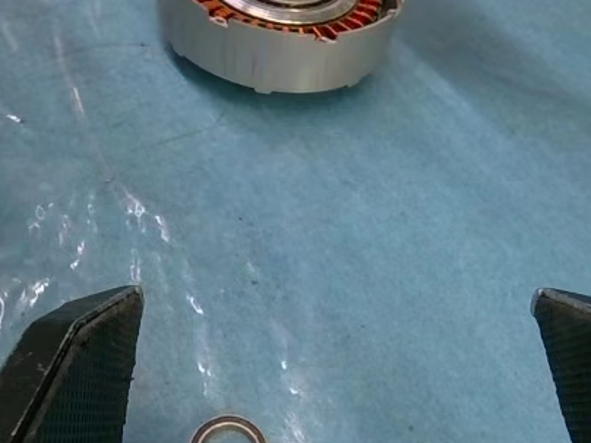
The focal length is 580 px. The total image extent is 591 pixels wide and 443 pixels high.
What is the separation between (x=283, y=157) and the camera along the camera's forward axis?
20.0 centimetres

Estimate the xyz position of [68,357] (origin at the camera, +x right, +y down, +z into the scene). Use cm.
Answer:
(-2.9, 1.7, 7.2)

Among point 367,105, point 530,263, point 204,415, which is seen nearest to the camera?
point 204,415

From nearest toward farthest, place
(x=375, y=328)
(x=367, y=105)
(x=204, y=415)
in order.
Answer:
1. (x=204, y=415)
2. (x=375, y=328)
3. (x=367, y=105)

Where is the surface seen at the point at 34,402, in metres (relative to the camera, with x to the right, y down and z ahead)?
(-0.030, 0.021, 0.065)

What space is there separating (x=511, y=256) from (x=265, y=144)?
0.296 feet

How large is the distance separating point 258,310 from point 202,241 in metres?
0.027

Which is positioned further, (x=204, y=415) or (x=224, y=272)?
(x=224, y=272)

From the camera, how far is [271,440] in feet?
0.468

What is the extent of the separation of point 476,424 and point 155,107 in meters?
0.142

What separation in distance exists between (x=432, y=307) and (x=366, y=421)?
1.68 inches

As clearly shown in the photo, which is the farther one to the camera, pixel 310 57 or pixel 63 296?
pixel 310 57

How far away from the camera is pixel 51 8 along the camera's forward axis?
0.219 metres

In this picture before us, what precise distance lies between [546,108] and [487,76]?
27mm

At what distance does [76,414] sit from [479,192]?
0.167 metres

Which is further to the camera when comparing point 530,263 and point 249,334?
point 530,263

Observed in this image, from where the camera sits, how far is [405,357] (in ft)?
0.538

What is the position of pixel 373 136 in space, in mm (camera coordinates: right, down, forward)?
(28, -30, 214)

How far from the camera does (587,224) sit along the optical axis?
8.16 inches

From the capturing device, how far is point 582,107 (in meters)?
0.244

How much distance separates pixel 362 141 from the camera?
0.212 meters

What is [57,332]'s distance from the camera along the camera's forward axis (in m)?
0.077

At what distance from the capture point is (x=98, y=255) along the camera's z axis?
162mm
